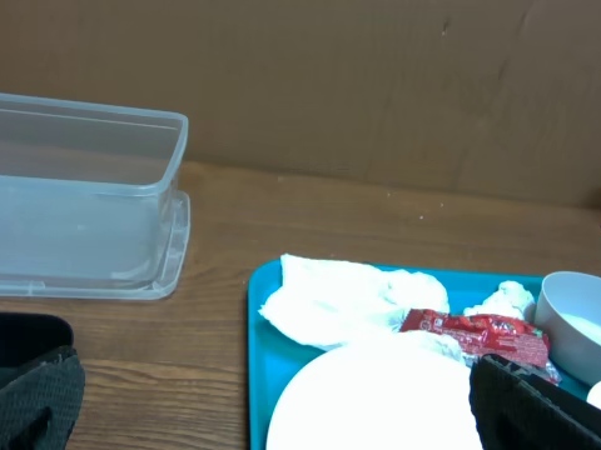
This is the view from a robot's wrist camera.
> so is the teal rectangular serving tray at pixel (279, 356) more than 100 mm from the fingertips in a straight line or what?
yes
> gripper close to the round white plate at pixel (376, 398): should it move right or left to line up?
right
